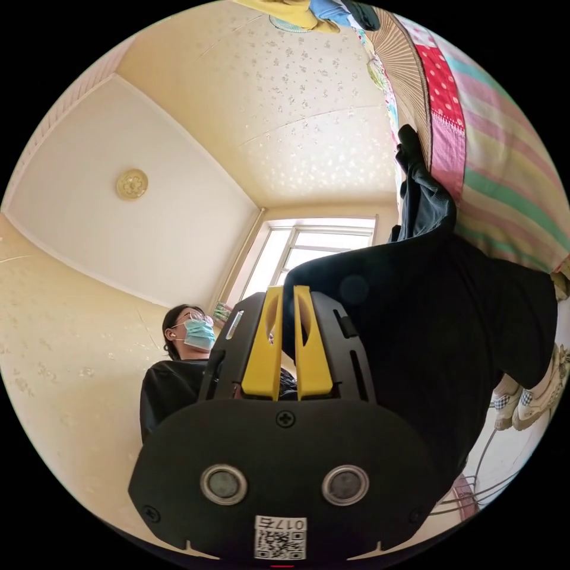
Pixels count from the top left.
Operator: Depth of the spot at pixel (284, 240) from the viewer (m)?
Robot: 2.753 meters
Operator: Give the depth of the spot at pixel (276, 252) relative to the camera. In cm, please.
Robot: 273.4 centimeters
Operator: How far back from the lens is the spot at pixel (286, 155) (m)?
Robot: 1.659 meters
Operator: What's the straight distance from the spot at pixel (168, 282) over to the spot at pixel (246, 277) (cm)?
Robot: 128.2 centimeters
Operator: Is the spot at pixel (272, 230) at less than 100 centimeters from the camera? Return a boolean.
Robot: False
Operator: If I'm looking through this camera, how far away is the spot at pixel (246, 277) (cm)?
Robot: 283.1 centimeters
